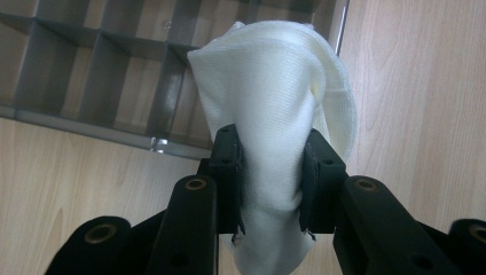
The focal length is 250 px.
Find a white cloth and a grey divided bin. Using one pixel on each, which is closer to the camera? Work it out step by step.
White cloth: at (271, 75), depth ≈ 8.8 cm
Grey divided bin: at (96, 79), depth ≈ 21.3 cm
Depths: 8.8 < 21.3
Closer: white cloth
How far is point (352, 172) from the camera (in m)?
0.231
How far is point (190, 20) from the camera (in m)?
0.244
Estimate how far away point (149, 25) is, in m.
0.254
